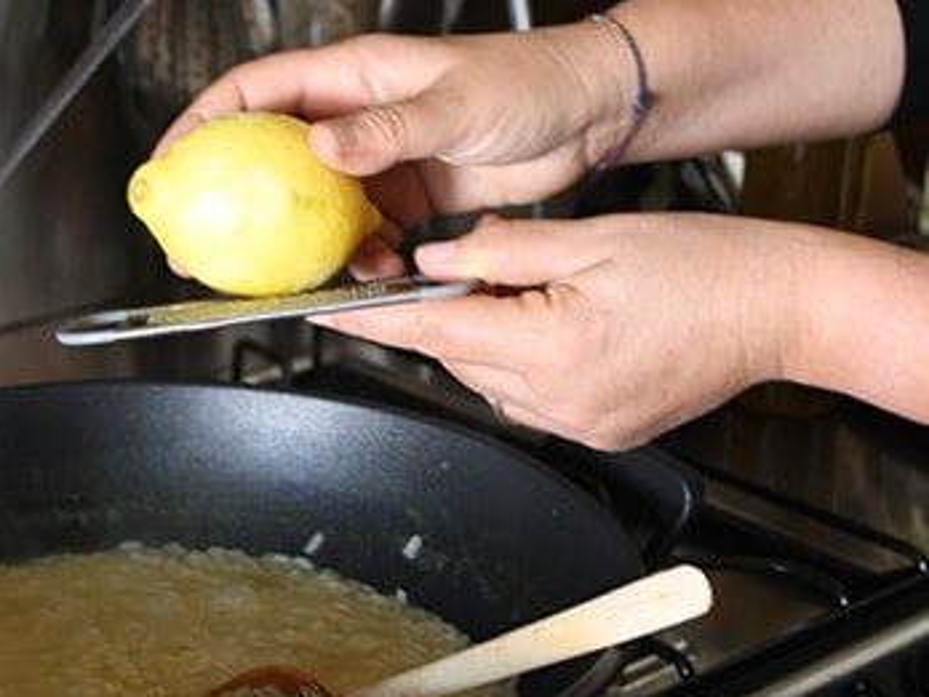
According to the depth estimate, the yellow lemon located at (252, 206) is 1.42 meters from the camera.
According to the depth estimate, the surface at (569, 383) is 1.46 meters from the camera.
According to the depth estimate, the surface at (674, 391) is 1.48 meters from the camera.
